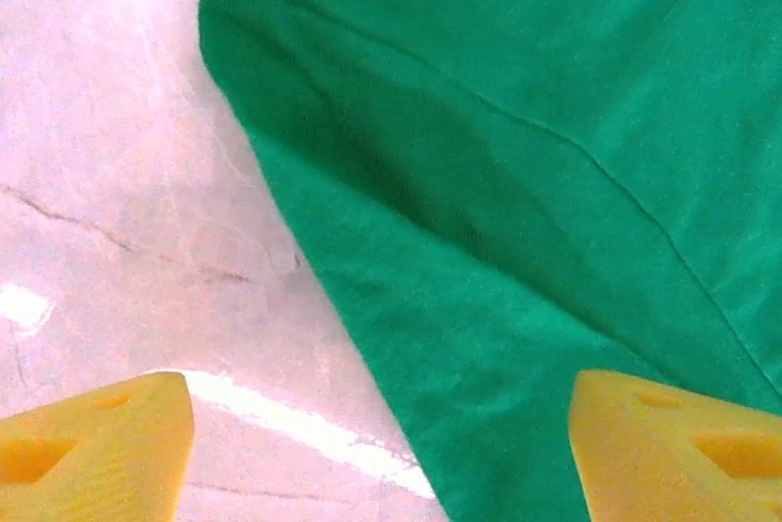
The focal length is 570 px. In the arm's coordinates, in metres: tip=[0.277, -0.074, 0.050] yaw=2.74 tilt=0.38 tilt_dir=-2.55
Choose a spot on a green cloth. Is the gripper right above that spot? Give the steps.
Green cloth: pixel (532, 73)
Spot straight below the gripper: (347, 328)
Error right in the image ≈ 0.039 m
Error up in the image ≈ 0.054 m
Image right, in the arm's axes = (cos(yaw), sin(yaw)) = (cos(2.74), sin(2.74)) = (-0.920, 0.391)
Image up, in the arm's axes = (-sin(yaw), cos(yaw)) = (-0.391, -0.920)
Move = error right * image right + error up * image up = 0.039 * (-0.920, 0.391) + 0.054 * (-0.391, -0.920) = (-0.057, -0.034) m
Goal = tip + move = (0.277, -0.074) + (-0.057, -0.034) = (0.220, -0.108) m
Length of the move = sqrt((-0.057)^2 + (-0.034)^2) = 0.066 m
Lined up (within 0.02 m)? 0.066 >= 0.02, so no
